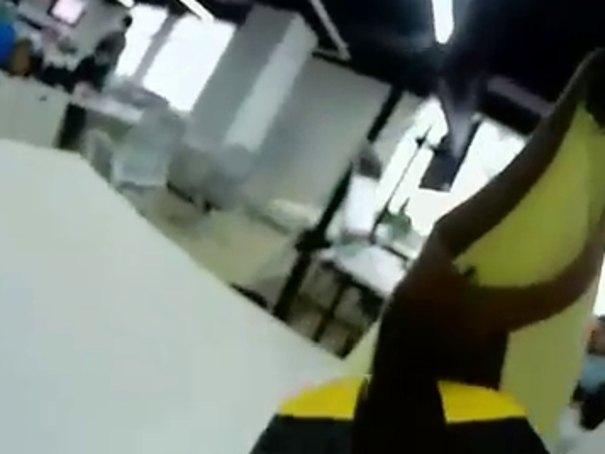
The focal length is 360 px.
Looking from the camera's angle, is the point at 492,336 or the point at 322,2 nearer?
the point at 492,336

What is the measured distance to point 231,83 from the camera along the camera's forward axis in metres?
4.070

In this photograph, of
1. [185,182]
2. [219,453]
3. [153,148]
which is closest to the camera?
[219,453]

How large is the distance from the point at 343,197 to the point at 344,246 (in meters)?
0.127

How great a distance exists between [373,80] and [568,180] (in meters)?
5.126

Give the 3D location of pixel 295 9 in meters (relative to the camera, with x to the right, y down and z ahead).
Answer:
(-0.248, -2.787, 4.081)

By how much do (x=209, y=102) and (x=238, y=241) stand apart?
1754 millimetres

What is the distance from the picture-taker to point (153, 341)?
1.428 feet

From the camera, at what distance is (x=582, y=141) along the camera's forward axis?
0.395 ft

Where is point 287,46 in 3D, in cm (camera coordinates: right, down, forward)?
(-29.0, -217.9, 403.5)

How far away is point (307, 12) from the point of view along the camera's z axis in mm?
4081

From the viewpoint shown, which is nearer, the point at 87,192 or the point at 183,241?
the point at 87,192

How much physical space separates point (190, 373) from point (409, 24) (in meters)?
3.992

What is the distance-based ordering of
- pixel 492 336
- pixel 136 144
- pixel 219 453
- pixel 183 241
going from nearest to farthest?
pixel 492 336 → pixel 219 453 → pixel 136 144 → pixel 183 241

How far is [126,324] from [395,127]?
4.635 m

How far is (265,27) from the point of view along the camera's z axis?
3.938m

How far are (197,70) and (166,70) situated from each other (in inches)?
31.66

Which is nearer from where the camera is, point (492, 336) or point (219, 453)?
point (492, 336)

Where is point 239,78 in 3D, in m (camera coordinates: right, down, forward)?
(-0.824, -1.735, 4.029)

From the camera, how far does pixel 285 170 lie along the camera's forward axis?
510.3 centimetres

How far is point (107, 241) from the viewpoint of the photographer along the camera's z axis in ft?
2.036

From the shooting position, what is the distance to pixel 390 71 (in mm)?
4661

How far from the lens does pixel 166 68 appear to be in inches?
234.04
